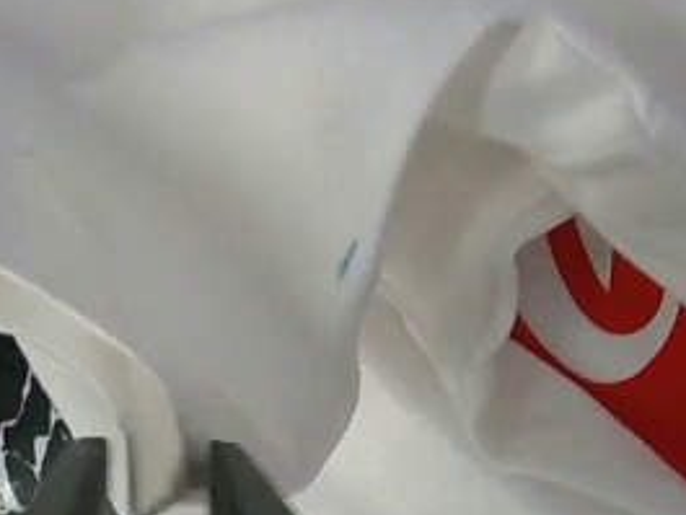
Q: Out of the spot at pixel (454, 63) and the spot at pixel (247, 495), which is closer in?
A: The spot at pixel (247, 495).
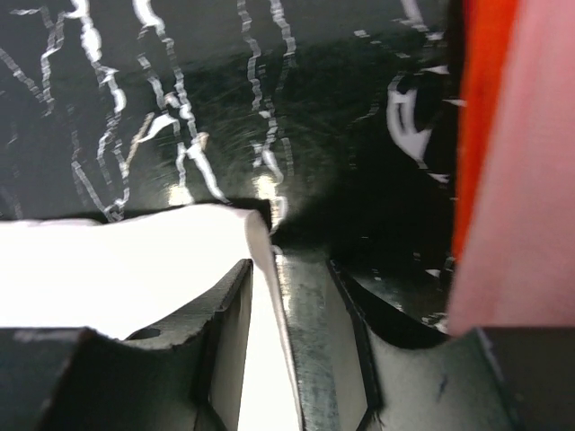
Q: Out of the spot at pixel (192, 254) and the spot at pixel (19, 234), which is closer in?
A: The spot at pixel (192, 254).
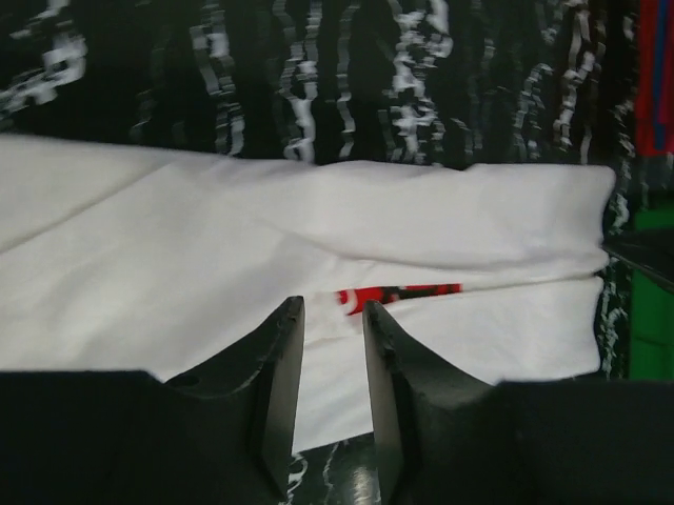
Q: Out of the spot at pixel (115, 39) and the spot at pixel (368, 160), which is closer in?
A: The spot at pixel (115, 39).
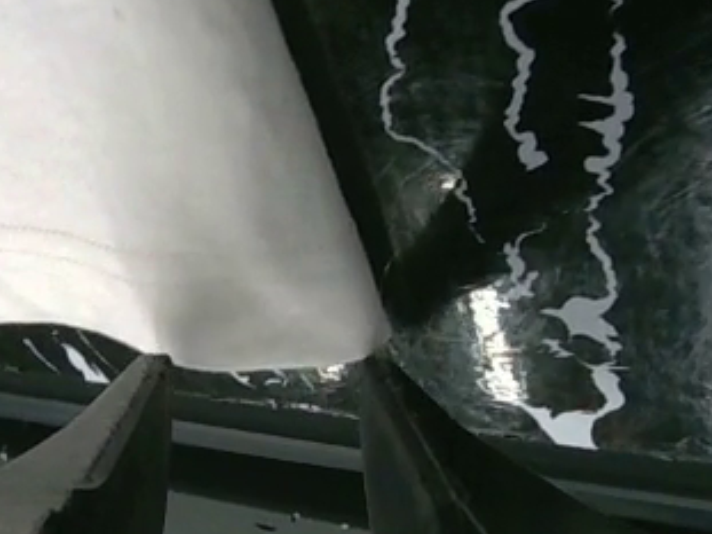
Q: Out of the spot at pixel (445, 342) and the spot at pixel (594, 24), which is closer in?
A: The spot at pixel (594, 24).
